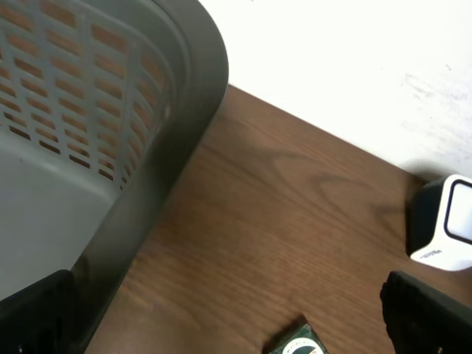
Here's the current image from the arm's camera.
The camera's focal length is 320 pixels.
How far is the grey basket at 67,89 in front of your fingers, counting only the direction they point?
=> 0.187 metres.
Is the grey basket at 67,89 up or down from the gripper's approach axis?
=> Up.
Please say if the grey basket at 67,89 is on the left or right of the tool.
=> Left.
